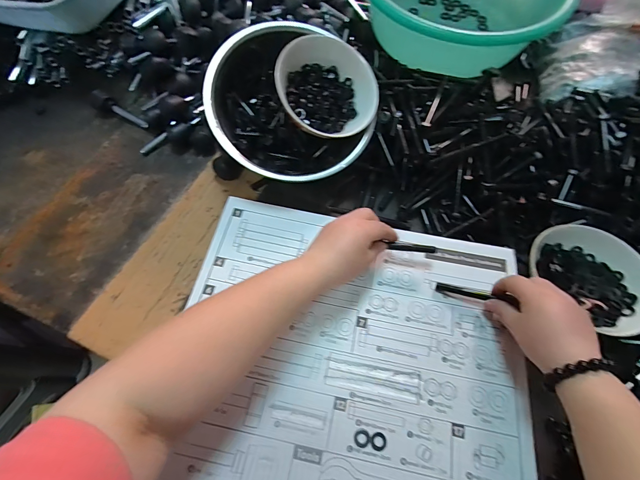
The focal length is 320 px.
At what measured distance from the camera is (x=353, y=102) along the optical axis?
0.45 m

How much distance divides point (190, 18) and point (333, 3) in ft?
0.92

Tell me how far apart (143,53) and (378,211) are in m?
0.48

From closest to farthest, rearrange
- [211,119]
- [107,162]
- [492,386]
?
[492,386] → [211,119] → [107,162]

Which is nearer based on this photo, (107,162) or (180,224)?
(180,224)

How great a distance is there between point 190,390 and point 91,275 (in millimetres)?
276

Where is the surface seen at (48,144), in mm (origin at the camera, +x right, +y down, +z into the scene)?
(-445, -156, 528)

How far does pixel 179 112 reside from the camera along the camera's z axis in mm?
510

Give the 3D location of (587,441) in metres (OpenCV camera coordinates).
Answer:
(0.209, 0.157, 0.252)

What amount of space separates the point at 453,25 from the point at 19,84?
32.80 inches

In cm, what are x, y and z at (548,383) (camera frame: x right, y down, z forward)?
(20.0, 12.6, 28.3)

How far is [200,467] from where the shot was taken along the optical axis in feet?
0.99

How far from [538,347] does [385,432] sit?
0.546 ft

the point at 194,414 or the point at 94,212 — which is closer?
the point at 194,414

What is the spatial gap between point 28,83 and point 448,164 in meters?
0.76

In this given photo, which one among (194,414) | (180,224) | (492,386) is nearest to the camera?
(194,414)

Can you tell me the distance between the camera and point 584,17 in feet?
2.01

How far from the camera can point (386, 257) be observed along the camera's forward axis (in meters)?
0.41

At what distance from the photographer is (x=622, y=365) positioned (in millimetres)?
372

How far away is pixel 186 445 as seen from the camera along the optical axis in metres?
0.31

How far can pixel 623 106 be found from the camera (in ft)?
1.48

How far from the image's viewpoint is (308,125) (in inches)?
16.07

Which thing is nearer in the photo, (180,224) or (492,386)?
(492,386)
